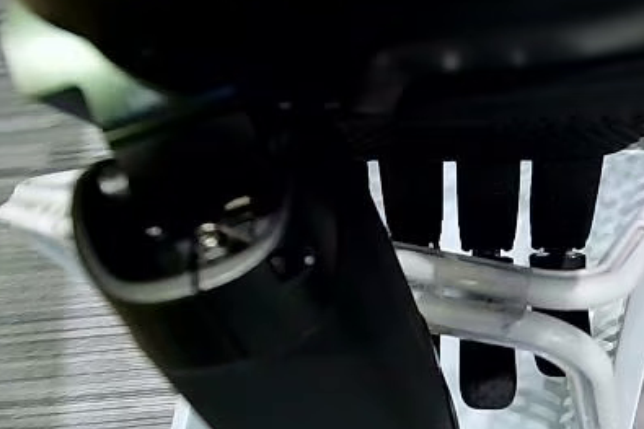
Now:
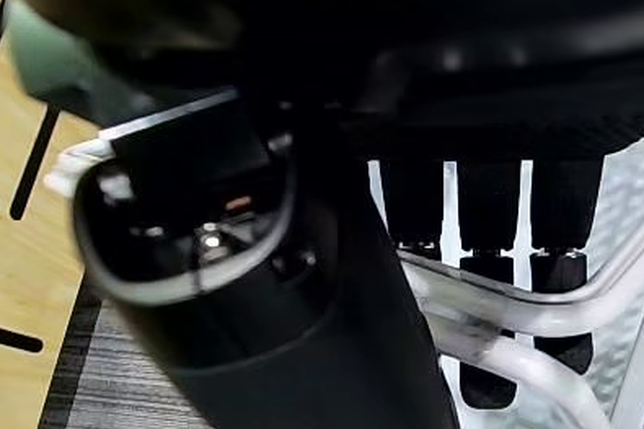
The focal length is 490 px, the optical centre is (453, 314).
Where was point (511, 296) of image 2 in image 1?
moved
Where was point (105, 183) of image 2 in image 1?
on the gripper
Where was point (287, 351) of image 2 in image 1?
on the gripper
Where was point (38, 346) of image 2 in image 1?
out of view
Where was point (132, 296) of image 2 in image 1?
on the gripper
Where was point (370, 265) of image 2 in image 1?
on the gripper
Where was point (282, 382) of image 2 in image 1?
on the gripper
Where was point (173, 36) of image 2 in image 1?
on the gripper
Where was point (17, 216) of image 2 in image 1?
out of view
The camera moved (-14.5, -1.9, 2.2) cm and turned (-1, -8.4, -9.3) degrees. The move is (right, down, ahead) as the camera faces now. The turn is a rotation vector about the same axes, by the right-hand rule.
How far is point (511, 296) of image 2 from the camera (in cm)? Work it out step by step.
Same point in image 1: it moved, so can't triangulate
Depth ≈ 11.2 cm
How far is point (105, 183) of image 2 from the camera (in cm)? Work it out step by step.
Same point in image 1: it moves with the camera, so can't triangulate
Depth ≈ 5.7 cm
